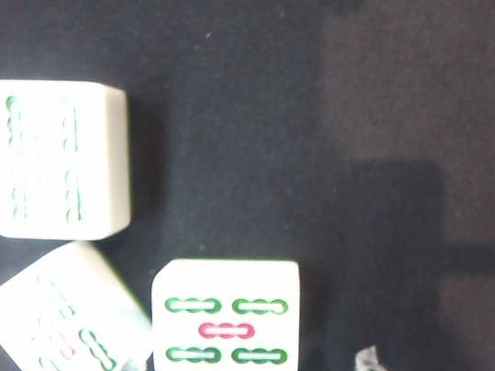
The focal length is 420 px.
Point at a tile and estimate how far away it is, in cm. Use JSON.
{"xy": [227, 319], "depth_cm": 13.3}
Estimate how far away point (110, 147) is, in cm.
12.7
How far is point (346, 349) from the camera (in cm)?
15.6
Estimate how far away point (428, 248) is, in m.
0.149
